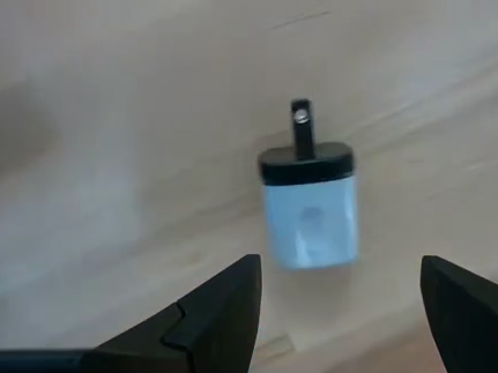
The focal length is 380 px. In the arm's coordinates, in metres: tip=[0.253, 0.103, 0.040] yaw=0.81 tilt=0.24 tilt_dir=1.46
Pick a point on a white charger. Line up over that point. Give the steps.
White charger: at (310, 208)
Where the gripper would land: (332, 266)
Offset right in the picture ≈ -0.007 m
Offset up in the picture ≈ 0.019 m
Picture right, in the arm's axes = (cos(yaw), sin(yaw)) = (cos(0.81), sin(0.81)) = (0.689, 0.724)
Picture up, in the arm's axes = (-sin(yaw), cos(yaw)) = (-0.724, 0.689)
Move = offset right * picture right + offset up * picture up = -0.007 * (0.689, 0.724) + 0.019 * (-0.724, 0.689) = (-0.019, 0.008) m
Goal = tip + move = (0.253, 0.103) + (-0.019, 0.008) = (0.234, 0.111) m
Distance to move = sqrt((-0.019)^2 + 0.008^2) = 0.021 m
Lined up to begin with (within 0.02 m)? 0.021 >= 0.02, so no
